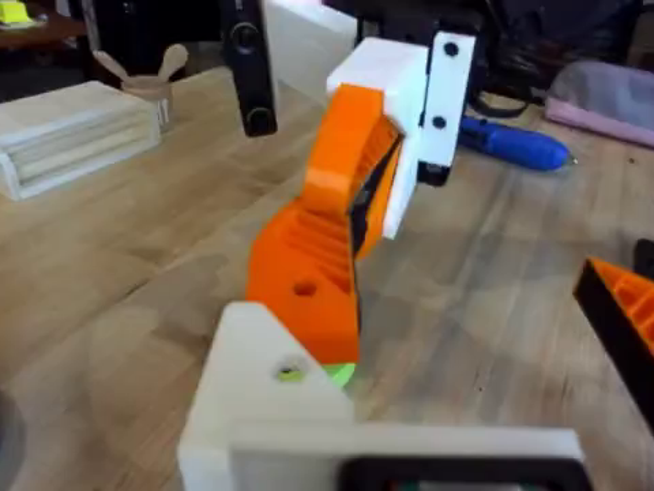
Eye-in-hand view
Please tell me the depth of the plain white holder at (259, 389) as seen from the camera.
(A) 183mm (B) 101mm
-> (B) 101mm
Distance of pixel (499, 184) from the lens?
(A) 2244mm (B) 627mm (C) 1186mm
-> (B) 627mm
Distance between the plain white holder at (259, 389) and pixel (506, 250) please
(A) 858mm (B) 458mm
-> (B) 458mm
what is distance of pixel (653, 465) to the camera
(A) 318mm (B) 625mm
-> (A) 318mm
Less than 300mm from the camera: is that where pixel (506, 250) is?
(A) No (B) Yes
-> (A) No
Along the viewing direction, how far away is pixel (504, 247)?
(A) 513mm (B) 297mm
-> (A) 513mm
